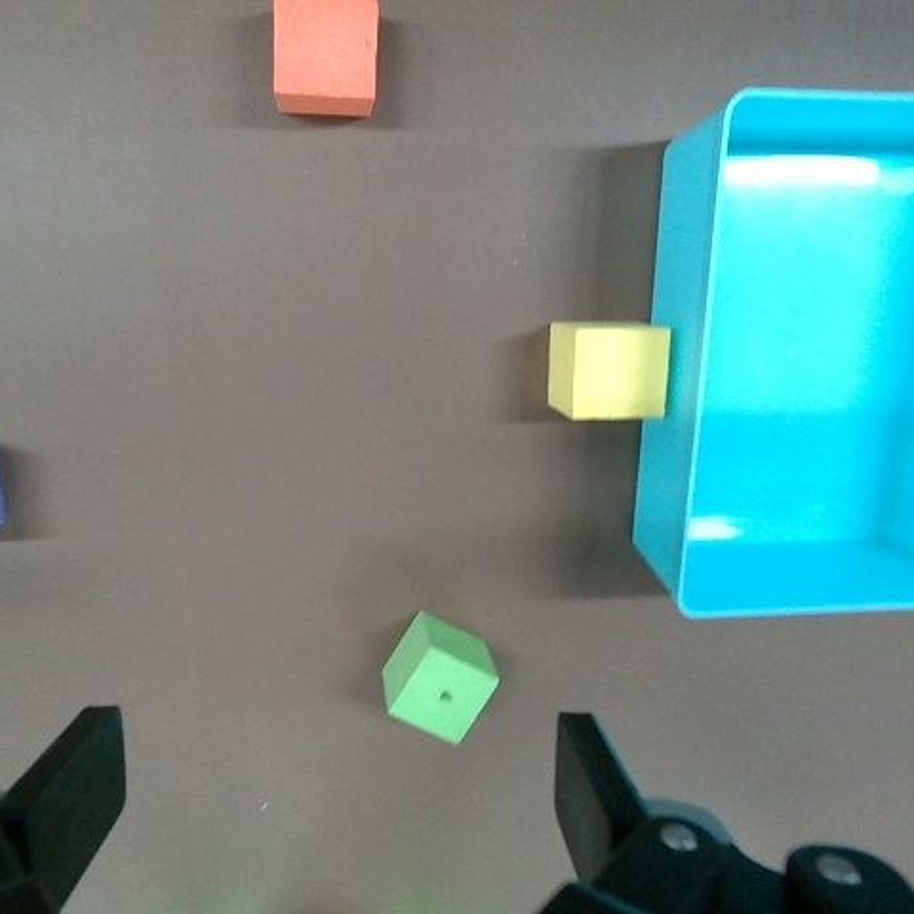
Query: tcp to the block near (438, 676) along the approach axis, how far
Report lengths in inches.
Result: 13.4
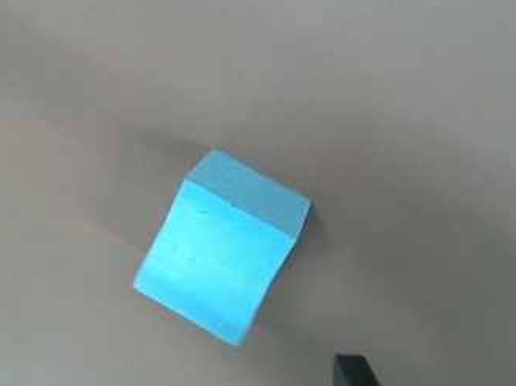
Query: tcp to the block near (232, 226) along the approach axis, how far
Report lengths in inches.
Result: 4.4
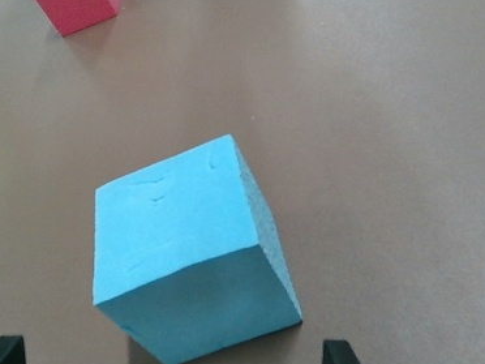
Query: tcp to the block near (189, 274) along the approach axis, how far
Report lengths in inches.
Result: 0.4
